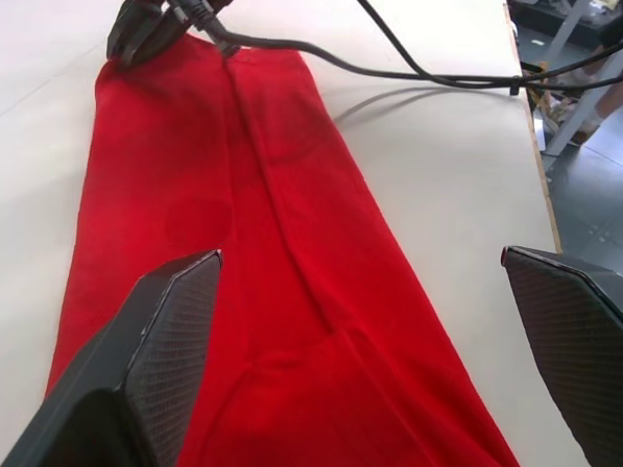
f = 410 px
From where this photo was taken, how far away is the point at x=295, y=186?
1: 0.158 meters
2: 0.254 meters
2
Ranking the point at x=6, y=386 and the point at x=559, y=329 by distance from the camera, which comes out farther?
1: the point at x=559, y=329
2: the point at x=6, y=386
2
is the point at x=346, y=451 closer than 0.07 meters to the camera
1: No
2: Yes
1
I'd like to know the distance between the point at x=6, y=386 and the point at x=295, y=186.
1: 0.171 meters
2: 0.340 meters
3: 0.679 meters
1
